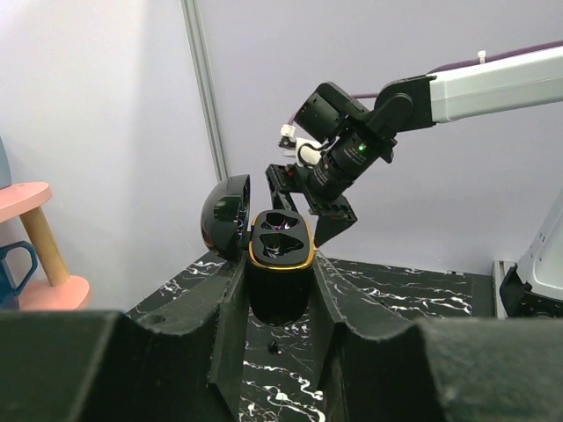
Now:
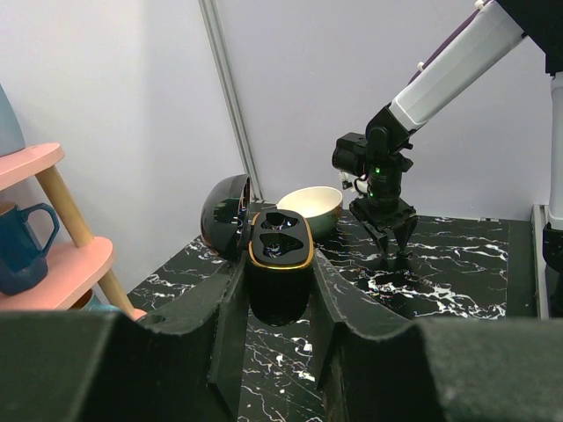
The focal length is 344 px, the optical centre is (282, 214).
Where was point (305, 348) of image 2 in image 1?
[277, 397]
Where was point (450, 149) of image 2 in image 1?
[419, 205]
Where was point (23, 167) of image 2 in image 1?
[8, 207]
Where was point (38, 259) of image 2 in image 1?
[10, 298]
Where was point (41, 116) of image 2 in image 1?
[30, 154]
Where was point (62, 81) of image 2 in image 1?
[54, 122]
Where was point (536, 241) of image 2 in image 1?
[496, 295]
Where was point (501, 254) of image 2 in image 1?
[465, 307]
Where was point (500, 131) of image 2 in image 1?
[463, 192]
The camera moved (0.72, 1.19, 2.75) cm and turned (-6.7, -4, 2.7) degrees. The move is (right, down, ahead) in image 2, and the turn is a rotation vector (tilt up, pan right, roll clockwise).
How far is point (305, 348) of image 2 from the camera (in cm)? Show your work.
In image 1: (277, 397)
Lens distortion: small
With the camera's turn undone = (277, 397) rotated by (6.7, 4, -2.7) degrees = (308, 348)
Disparity in x = 308 - 305 = 3 px, too small to triangulate
Estimated depth: about 52.8 cm
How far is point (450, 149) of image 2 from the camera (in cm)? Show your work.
In image 1: (419, 205)
Lens distortion: small
With the camera's turn undone = (419, 205) rotated by (6.7, 4, -2.7) degrees = (448, 156)
Disparity in y = 156 - 149 = 7 px, too small to triangulate
Estimated depth: about 76.1 cm
